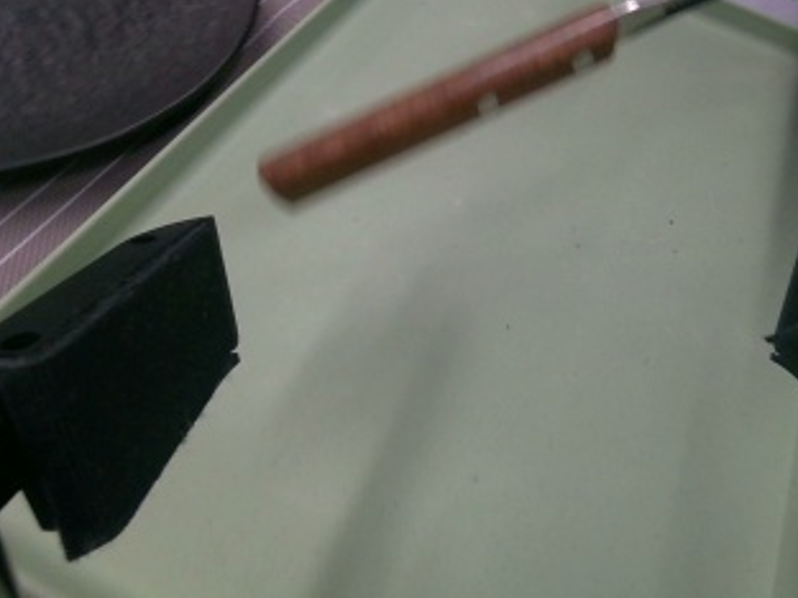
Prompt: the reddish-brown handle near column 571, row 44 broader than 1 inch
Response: No.

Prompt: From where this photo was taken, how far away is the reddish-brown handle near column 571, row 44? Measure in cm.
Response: 14 centimetres.

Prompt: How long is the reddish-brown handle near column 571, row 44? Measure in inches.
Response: 4 inches.

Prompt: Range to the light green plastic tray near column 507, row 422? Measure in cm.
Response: 19 centimetres.

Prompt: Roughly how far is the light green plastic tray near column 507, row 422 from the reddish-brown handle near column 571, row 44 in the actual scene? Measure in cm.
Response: 12 centimetres.

